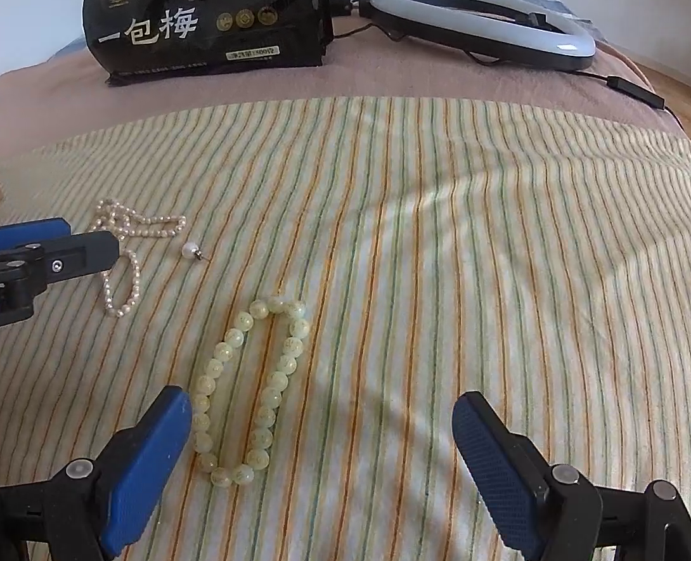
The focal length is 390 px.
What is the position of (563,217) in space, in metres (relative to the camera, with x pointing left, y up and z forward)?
(-0.115, 0.033, 0.181)

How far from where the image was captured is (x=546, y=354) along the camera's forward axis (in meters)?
0.142

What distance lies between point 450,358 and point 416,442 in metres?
0.035

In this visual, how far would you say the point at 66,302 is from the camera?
0.164 metres

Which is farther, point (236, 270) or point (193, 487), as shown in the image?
point (236, 270)

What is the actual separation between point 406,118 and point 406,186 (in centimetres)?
6.5

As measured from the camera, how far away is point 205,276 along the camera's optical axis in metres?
0.169

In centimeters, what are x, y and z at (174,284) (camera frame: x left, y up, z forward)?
(7.9, -0.2, 16.8)

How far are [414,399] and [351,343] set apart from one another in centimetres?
3.2

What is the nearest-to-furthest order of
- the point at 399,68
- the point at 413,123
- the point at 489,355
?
the point at 489,355
the point at 413,123
the point at 399,68

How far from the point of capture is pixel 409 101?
241 millimetres

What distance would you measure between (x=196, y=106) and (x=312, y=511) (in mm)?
280

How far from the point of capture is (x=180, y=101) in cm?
27.3

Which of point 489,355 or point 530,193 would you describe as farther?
point 530,193

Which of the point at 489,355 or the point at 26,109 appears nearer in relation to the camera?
the point at 489,355

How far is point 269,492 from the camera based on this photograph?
118mm

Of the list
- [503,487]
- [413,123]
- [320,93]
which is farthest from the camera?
[320,93]

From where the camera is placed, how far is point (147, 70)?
30.0 cm

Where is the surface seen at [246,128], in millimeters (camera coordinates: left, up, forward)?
(63, 100, 235)

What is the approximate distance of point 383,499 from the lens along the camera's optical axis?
0.382 ft

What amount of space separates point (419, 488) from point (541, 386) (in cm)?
6.1

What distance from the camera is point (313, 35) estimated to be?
0.271m

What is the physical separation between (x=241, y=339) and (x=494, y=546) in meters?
0.124
